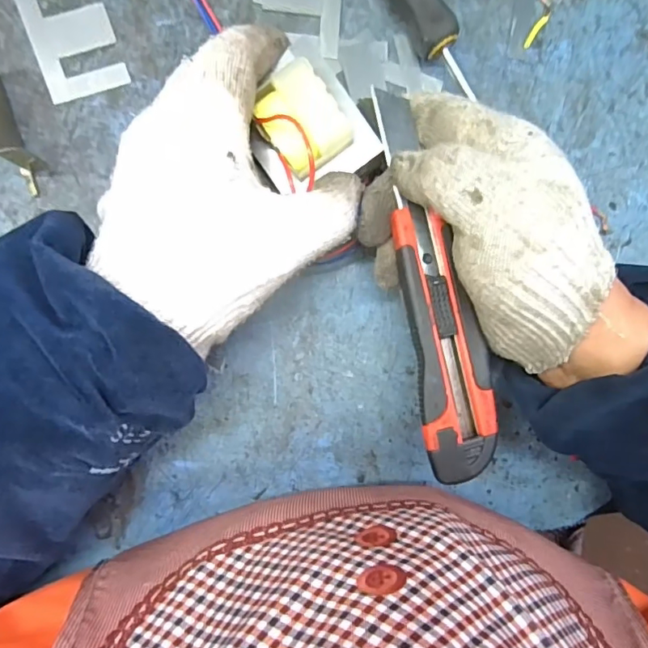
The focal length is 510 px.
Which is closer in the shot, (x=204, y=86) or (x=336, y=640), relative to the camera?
(x=336, y=640)

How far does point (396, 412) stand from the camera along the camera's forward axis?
30.8cm

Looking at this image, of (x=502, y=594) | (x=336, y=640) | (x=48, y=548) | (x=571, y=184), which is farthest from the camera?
(x=48, y=548)

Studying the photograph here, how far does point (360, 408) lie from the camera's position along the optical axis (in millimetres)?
308

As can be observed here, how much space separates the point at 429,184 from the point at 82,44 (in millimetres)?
218

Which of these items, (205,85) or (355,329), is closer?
(205,85)

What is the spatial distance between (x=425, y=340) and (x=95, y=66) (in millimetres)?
240

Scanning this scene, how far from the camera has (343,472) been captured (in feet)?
1.009

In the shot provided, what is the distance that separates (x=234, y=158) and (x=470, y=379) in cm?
15.2

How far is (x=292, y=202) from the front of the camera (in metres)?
0.234

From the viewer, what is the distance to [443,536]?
19.6cm

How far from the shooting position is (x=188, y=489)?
1.019 feet

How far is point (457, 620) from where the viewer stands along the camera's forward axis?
154 mm

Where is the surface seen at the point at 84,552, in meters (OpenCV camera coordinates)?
(-0.140, 0.137, 0.310)

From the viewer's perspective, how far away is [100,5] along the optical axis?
1.021 feet

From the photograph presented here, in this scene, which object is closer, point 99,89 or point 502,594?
point 502,594

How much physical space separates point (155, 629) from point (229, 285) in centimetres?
14.1

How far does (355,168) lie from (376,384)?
0.124 meters

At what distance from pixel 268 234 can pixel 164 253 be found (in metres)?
0.045

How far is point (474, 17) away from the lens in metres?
0.308

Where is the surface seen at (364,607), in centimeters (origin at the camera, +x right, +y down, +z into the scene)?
(1.4, 9.3, 16.0)

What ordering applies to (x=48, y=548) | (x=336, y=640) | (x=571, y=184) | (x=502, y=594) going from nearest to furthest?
(x=336, y=640)
(x=502, y=594)
(x=571, y=184)
(x=48, y=548)

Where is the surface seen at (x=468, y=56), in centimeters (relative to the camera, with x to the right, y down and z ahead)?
(8.7, -15.6, 30.7)
